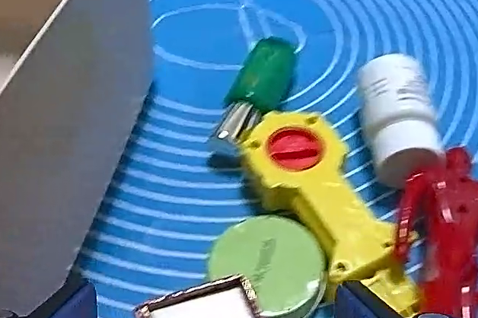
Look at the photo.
Suppose a hand passes sideways just in front of the lens, blocking the yellow toy at pixel x=292, y=157 later than the white bottle at pixel x=398, y=112. From which side, right or left, did it enter? -> Right.
To crop this photo so the yellow toy at pixel x=292, y=157 is cut out but the white bottle at pixel x=398, y=112 stays in, which side should be trimmed: left or right? -> Left.
